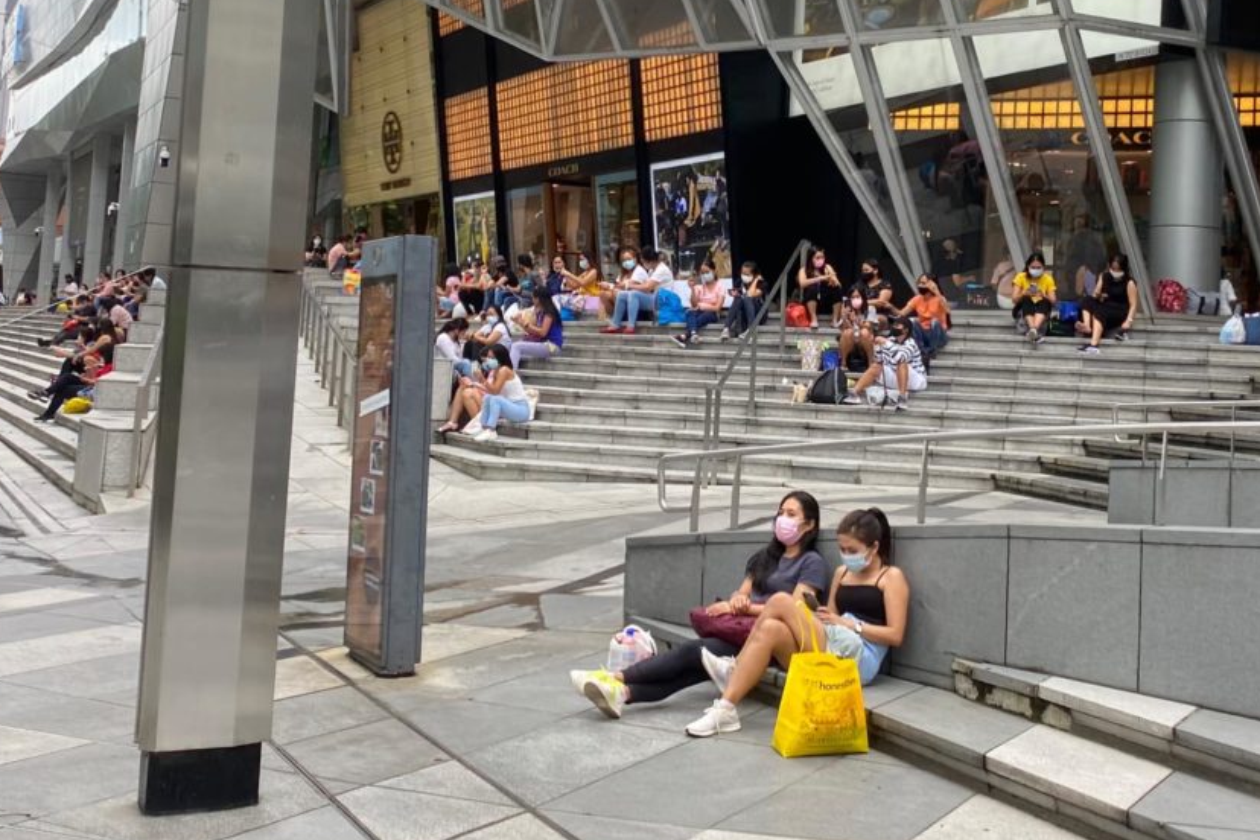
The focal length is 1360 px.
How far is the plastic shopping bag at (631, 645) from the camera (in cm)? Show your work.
Opposite edges: (605, 666), (655, 641)
True size ≈ 26.9 cm
Size in the image = √((655 - 605)² + (666 - 641)²) = 56 px
Distance from the camera = focal length · true size / size in the image = 1360 · 26.9 / 56 = 653.3 cm
